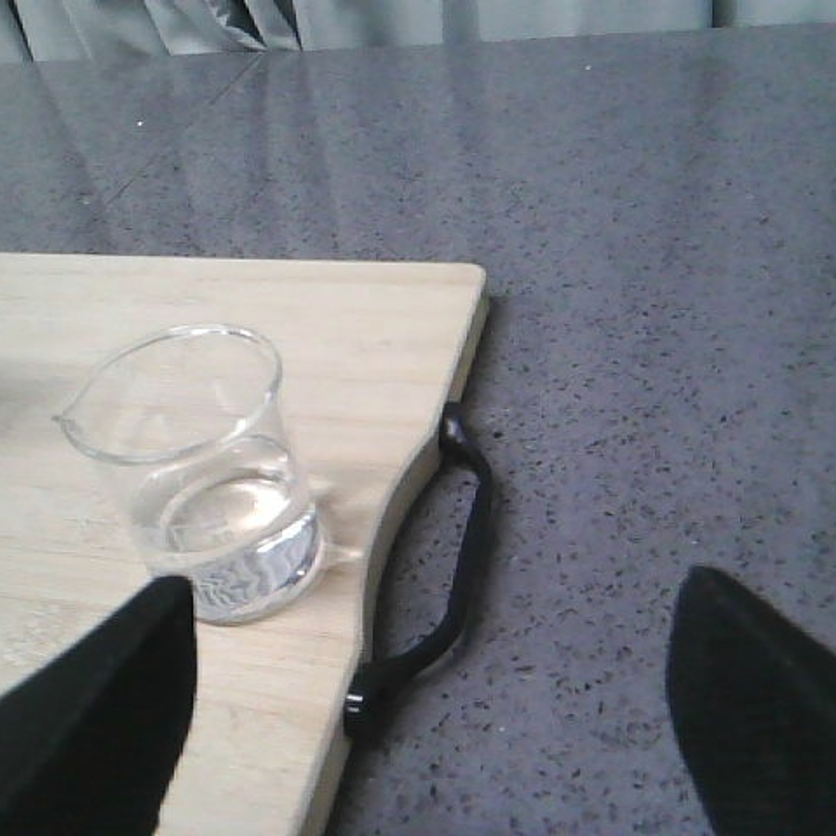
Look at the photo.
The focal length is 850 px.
How far must the end effector move forward until its tips are level with the wooden board near [7, 556]? Measure in centimetres. Number only. Answer: 11.6
How far do I need to slide sideways to line up with the wooden board near [7, 556]? Measure in centimetres. Answer: left by 12.3
